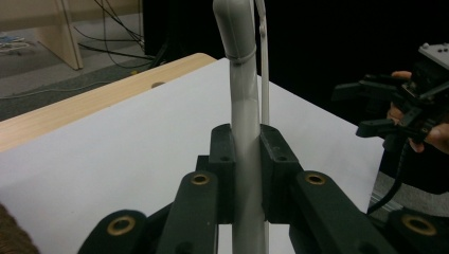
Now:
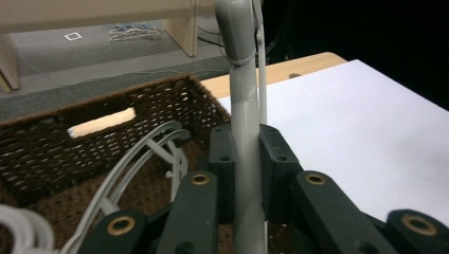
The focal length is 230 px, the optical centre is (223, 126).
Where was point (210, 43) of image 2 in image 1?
[99, 52]
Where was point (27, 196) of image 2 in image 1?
out of view
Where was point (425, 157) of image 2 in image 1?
hidden
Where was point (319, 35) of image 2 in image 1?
[206, 33]
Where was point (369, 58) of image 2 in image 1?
hidden
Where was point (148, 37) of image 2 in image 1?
[14, 52]
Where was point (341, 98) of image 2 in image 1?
[204, 103]
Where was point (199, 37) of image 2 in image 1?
[85, 46]
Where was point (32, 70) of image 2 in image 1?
out of view
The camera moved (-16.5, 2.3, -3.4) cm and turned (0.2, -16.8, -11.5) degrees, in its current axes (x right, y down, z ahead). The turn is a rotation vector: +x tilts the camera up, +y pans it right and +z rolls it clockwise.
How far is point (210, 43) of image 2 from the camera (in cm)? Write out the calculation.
Same point in image 1: (99, 52)
Lens distortion: small
Corrected for the turn = (99, 52) rotated by (-0.2, 16.8, 11.5) degrees = (191, 45)
Parallax in x = 191 - 210 = -19 px
Pixels from centre = 191 - 223 = -32 px
Depth = (focal length · move right - pixels from centre · move ahead) / parallax = (230 · (-16.5) - (-32) · (-3.4)) / (-19) = (-3795 - 108.8) / (-19) = -3903.8 / (-19) = 205.5 cm
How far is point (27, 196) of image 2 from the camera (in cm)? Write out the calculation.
Same point in image 1: out of view, so can't triangulate
Estimated depth ≈ 28.9 cm
